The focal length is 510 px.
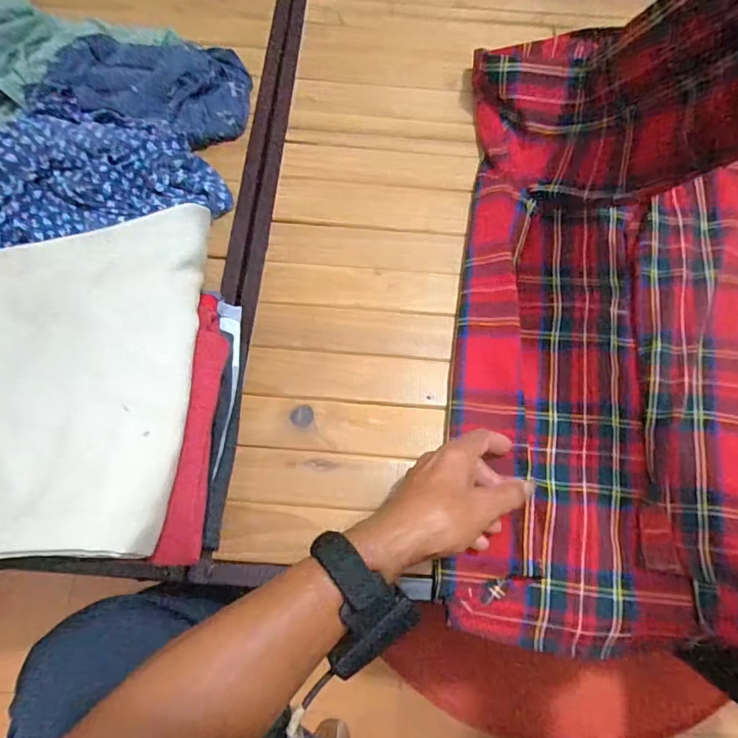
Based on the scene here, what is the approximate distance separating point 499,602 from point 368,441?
0.569 ft

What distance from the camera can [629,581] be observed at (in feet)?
1.401

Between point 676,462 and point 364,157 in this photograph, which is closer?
point 676,462

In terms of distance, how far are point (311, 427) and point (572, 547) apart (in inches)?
9.94

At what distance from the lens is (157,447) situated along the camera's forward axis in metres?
0.348

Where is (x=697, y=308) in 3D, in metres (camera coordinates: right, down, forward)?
(0.326, -0.060, 0.503)

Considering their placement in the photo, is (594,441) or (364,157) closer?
(594,441)

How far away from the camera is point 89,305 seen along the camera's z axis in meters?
0.388

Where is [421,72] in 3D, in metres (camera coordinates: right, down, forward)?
(0.066, -0.374, 0.637)

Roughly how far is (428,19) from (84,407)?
0.635 metres

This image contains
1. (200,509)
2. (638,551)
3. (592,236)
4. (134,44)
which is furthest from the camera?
(134,44)

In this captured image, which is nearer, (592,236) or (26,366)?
(26,366)

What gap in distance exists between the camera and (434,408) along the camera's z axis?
484 millimetres

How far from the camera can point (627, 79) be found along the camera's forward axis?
47.4 centimetres

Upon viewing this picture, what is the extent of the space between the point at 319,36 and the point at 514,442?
0.569 meters

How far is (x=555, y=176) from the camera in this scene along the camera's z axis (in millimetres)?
540

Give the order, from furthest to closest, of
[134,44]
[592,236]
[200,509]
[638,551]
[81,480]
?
[134,44] > [592,236] > [638,551] > [200,509] > [81,480]

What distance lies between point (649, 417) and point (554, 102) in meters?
0.357

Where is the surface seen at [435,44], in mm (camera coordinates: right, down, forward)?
(85, -415, 647)

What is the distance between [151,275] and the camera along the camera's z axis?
15.59 inches

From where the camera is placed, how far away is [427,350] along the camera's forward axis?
19.93 inches

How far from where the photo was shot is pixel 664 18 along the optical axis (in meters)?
0.398

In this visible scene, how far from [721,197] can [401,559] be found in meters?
0.517
